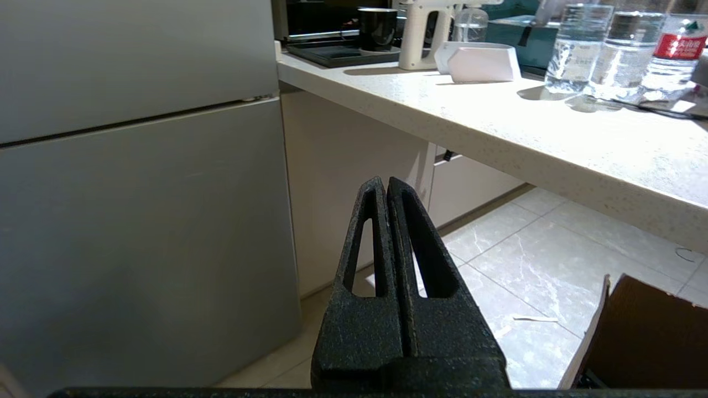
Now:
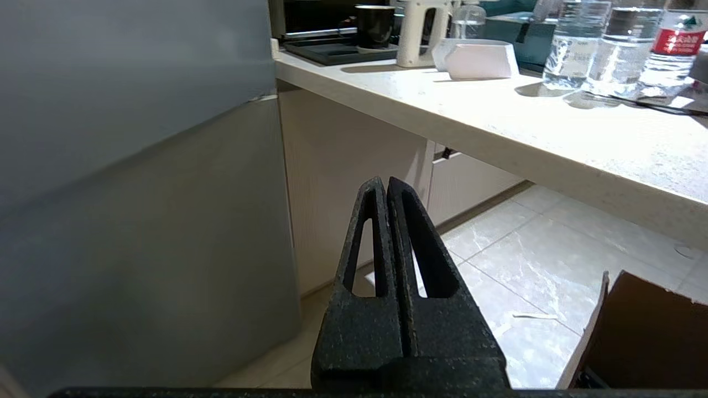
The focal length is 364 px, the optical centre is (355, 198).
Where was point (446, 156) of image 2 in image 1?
[447, 158]
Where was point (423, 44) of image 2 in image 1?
[426, 47]
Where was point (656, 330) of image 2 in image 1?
[657, 333]
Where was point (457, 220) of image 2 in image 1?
[458, 223]
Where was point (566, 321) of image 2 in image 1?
[567, 324]
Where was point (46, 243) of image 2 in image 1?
[48, 243]
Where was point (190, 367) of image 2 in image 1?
[191, 368]
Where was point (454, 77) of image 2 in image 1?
[457, 80]
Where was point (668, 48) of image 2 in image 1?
[670, 53]
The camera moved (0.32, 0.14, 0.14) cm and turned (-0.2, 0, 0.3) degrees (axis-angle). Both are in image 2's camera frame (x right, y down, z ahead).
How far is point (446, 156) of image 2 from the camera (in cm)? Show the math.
In image 1: (447, 158)
Lens distortion: small
Corrected for the turn = (447, 158) rotated by (0.2, 0, -0.3) degrees = (447, 156)
Disparity in x = 447 - 446 = 1 px, too small to triangulate
Depth by eye ≈ 136.6 cm
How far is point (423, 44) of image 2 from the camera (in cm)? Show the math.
In image 1: (426, 47)
Lens distortion: small
Corrected for the turn = (426, 47) rotated by (0.2, 0, -0.3) degrees = (425, 45)
Disparity in x = 425 - 423 = 2 px, too small to triangulate
Depth by eye ≈ 77.7 cm
